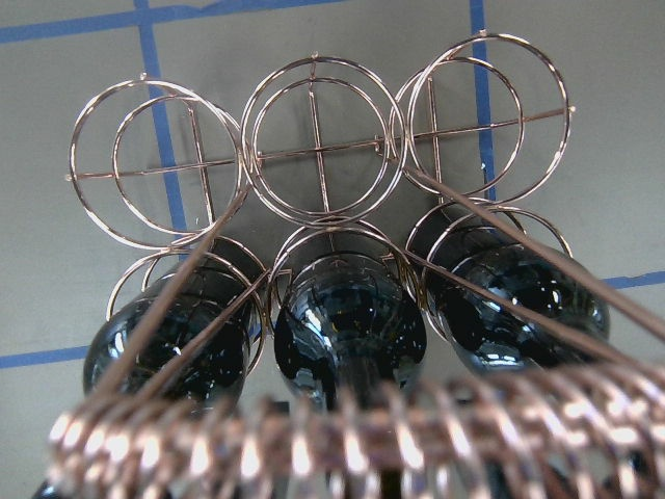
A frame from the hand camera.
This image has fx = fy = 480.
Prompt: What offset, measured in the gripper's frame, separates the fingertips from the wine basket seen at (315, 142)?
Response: 0.027m left, 0.119m up and 0.208m forward.

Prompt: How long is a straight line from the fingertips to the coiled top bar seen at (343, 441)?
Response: 0.041m.

